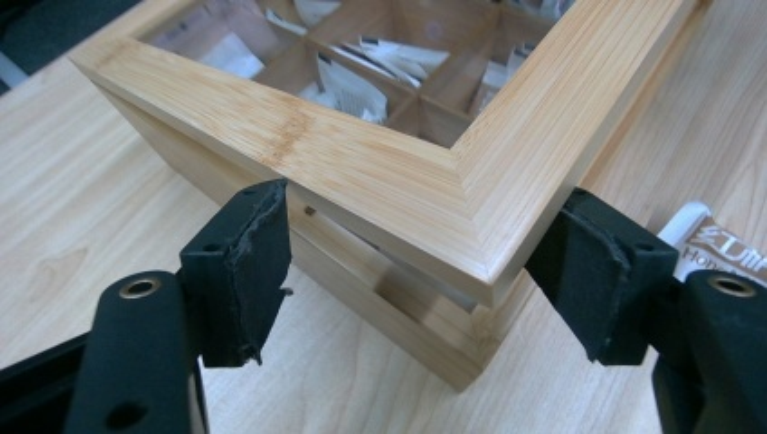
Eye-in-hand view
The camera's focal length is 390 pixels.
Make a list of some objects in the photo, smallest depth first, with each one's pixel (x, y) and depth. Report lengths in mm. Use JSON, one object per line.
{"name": "white paper packet", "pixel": [702, 245], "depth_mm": 183}
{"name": "white paper packet", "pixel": [353, 94], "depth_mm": 188}
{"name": "white paper packet", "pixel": [350, 51], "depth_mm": 206}
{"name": "white paper packet", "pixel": [313, 93], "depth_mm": 209}
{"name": "white paper packet", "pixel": [230, 55], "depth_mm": 228}

